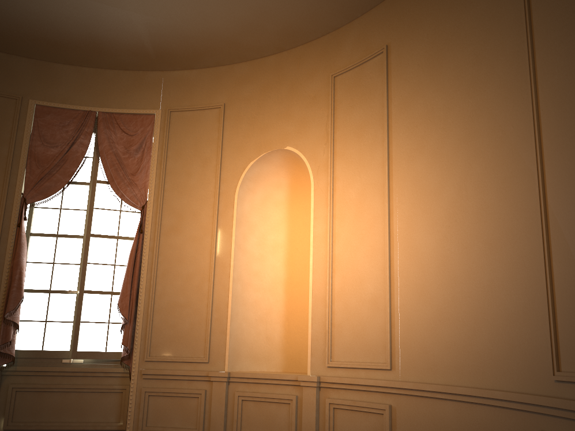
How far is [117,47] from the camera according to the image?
225 inches

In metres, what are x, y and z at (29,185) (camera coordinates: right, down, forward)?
(-2.76, -0.31, 5.65)

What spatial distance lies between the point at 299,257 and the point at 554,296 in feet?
10.2

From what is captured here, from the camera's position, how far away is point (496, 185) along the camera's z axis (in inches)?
126

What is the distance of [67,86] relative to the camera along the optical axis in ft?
19.8

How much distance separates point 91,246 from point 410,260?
3566 mm

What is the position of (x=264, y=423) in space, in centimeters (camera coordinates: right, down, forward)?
(-21, 193, 466)

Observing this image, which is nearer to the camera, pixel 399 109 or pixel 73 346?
pixel 399 109

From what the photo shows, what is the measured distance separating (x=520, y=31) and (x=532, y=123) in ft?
2.10

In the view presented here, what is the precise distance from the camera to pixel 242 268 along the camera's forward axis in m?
5.36

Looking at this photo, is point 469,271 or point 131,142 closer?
point 469,271

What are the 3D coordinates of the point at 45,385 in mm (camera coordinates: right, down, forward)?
(-2513, 1772, 5351)

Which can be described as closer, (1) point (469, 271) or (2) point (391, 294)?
(1) point (469, 271)

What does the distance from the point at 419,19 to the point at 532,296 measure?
2603mm

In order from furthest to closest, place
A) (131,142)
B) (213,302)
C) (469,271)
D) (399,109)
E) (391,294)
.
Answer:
(131,142)
(213,302)
(399,109)
(391,294)
(469,271)

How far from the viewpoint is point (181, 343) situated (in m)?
5.22

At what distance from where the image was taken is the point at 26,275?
5654 millimetres

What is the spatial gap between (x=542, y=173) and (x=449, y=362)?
142 centimetres

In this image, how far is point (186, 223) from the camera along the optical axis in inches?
219

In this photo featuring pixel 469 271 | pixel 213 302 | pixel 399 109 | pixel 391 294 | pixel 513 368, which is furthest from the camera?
pixel 213 302

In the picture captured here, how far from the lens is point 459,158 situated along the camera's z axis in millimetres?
3602

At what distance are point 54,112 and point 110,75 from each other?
0.76 metres

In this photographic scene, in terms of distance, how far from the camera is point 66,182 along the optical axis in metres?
5.76
